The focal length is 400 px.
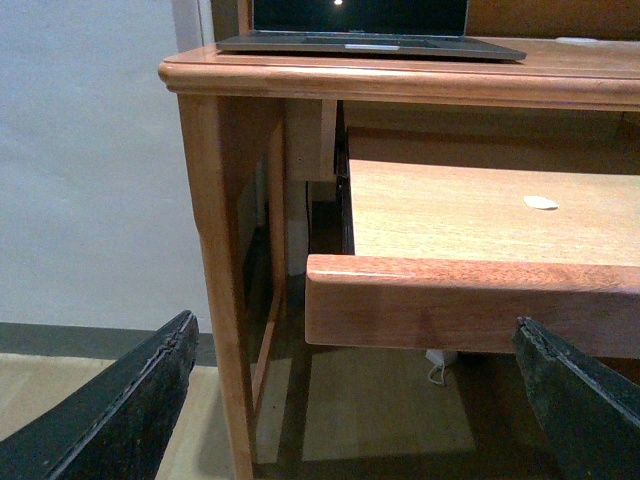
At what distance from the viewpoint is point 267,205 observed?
101.9 cm

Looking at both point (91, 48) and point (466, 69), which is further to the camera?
point (91, 48)

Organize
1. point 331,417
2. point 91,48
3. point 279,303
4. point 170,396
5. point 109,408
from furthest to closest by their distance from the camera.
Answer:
point 279,303, point 331,417, point 91,48, point 170,396, point 109,408

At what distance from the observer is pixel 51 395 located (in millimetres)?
874

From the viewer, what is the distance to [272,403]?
0.89m

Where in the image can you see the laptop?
[360,41]

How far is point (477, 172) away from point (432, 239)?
0.14 m

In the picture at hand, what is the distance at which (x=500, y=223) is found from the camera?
0.902 feet

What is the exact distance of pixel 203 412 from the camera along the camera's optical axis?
2.818ft

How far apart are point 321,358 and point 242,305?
1.775 ft

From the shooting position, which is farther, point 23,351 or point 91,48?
point 23,351

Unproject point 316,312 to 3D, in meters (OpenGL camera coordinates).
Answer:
(-0.001, -0.033, -0.198)

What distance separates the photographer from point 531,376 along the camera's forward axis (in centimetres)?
9.4

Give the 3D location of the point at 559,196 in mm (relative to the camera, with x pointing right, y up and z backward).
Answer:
(194, 40, -321)

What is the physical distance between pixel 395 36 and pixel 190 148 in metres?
0.30

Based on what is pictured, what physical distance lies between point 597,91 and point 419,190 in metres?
0.18

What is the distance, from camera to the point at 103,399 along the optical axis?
2.66 inches

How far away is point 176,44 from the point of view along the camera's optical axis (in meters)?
0.61
